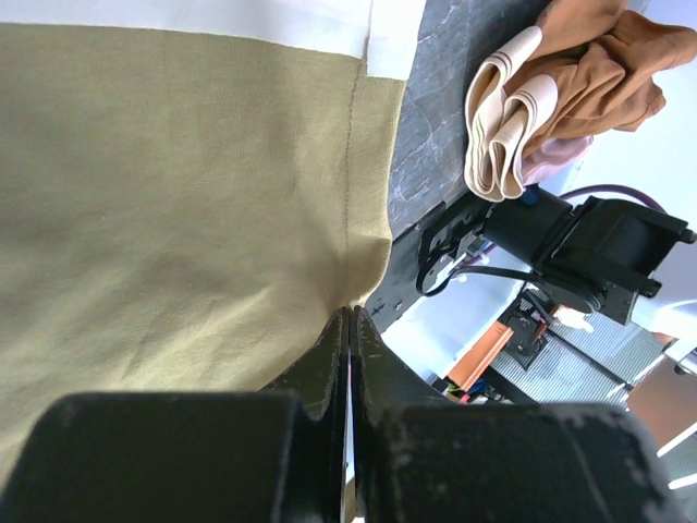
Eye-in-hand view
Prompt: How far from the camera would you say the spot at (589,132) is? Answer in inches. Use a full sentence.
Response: Seen from the camera, the spot at (589,132) lies at a depth of 12.8 inches.

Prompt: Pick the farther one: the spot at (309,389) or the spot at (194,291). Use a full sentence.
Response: Looking at the spot at (309,389) and the spot at (194,291), the one further back is the spot at (194,291).

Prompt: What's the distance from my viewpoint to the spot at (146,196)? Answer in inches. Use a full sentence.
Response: The picture puts the spot at (146,196) at a depth of 4.6 inches.

